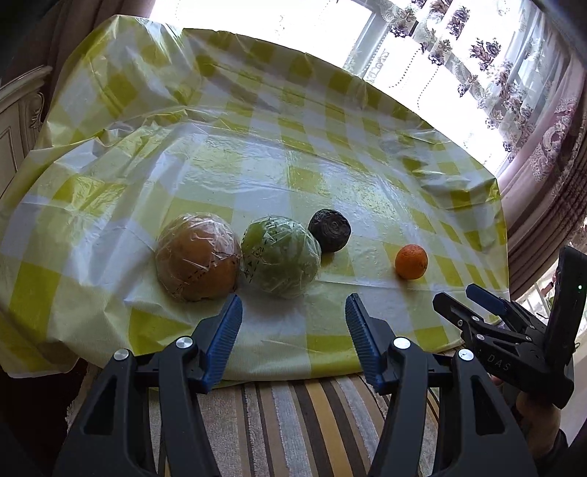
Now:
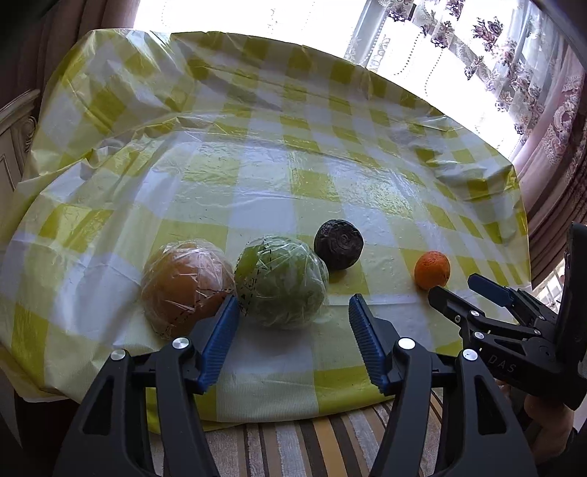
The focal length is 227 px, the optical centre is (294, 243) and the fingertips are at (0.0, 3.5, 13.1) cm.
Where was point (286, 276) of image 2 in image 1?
[288, 246]
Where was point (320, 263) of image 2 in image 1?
[315, 241]
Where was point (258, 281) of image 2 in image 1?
[265, 250]
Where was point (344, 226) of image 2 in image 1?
[335, 215]
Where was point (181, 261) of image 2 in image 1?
[199, 227]
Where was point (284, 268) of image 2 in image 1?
[287, 240]
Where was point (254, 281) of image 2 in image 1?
[261, 250]
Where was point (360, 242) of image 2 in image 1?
[348, 230]
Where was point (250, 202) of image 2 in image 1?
[251, 190]
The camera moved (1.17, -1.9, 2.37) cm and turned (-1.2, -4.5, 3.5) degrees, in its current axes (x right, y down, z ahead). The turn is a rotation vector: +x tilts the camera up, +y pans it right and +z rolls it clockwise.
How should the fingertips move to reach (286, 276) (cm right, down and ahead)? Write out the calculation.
In image 1: (288, 246)
Lens distortion: small
Corrected for the turn = (288, 246) rotated by (1.2, 4.5, -3.5) degrees = (306, 241)
Shift in y = 241 - 276 = -35 px
Pixels from centre = 241 - 243 = -2 px
Depth = (focal length * move down - pixels from centre * move ahead) / shift = (227 * (-1.9) - (-2) * 2.37) / (-35) = (-431.3 - (-4.74)) / (-35) = -426.56 / (-35) = 12.2 cm
Right of the camera = (x - centre x) * depth / focal length = (286 - 294) * 12.2 / 227 = -0.4 cm
Down from the camera = (y - centre y) * depth / focal length = (276 - 243) * 12.2 / 227 = 1.8 cm
From the fingertips = (right, down, depth) - fingertips = (-0.4, 1.8, 12.2) - (0.0, 3.5, 13.1) = (-0.4, -1.7, -0.9) cm
Between the fingers? no
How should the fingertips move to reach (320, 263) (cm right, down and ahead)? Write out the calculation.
In image 1: (315, 241)
Lens distortion: small
Corrected for the turn = (315, 241) rotated by (1.2, 4.5, -3.5) degrees = (333, 234)
Shift in y = 234 - 263 = -29 px
Pixels from centre = 234 - 243 = -9 px
Depth = (focal length * move down - pixels from centre * move ahead) / shift = (227 * (-1.9) - (-9) * 2.37) / (-29) = (-431.3 - (-21.33)) / (-29) = -409.97 / (-29) = 14.1 cm
Right of the camera = (x - centre x) * depth / focal length = (320 - 294) * 14.1 / 227 = 1.6 cm
Down from the camera = (y - centre y) * depth / focal length = (263 - 243) * 14.1 / 227 = 1.2 cm
From the fingertips = (right, down, depth) - fingertips = (1.6, 1.2, 14.1) - (0.0, 3.5, 13.1) = (1.6, -2.3, 1.0) cm
Between the fingers? no
